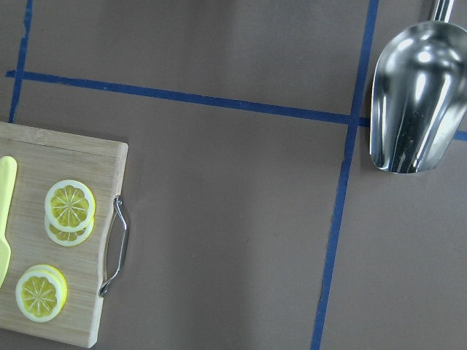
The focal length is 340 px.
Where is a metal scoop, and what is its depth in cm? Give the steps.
Position in the image: (419, 98)
Opposite edges: (418, 23), (418, 170)
Size in pixels = 170 − 23 = 147 px
Physical size ≈ 14.4 cm
Depth = focal length × physical size / size in pixels = 340 × 14.4 / 147 = 33.3 cm
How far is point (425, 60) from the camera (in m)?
0.327
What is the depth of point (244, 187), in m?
0.384
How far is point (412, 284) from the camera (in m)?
0.365
